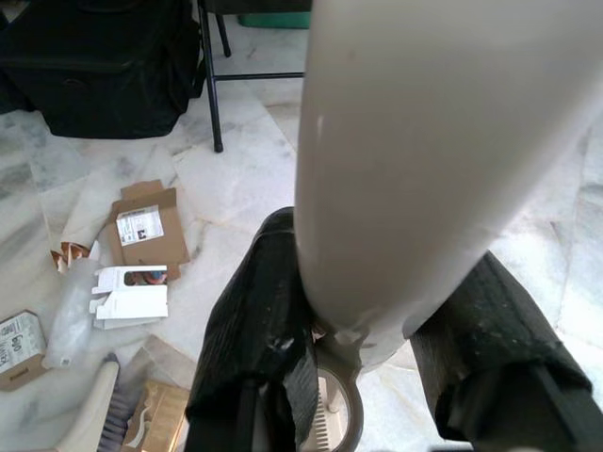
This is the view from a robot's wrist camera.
Input: Camera-to-spot at pixel (95, 27) range in inches? Return JSON.
Output: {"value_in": 33.9}
Input: Give the depth of the spot at pixel (138, 70) relative to the camera. Give it in inches. Return JSON.
Output: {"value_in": 32.3}
Input: how far is it the spot at pixel (332, 355) to the spot at pixel (531, 187)
Give it in inches. Return JSON.
Output: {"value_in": 2.0}
Input: The spot at pixel (531, 187) is how far from the camera in inches? Return JSON.
Output: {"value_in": 2.6}
Input: What's the z-distance of the spot at pixel (448, 94) from the camera in inches? Return JSON.
Output: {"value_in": 2.1}
Input: What's the distance to the spot at pixel (149, 260) from the camera position in inches? Return JSON.
Output: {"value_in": 31.5}
Input: Tell me how far into the scene the spot at pixel (98, 226) sits, measured from the camera. Give it in inches. Return JSON.
Output: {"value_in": 34.1}
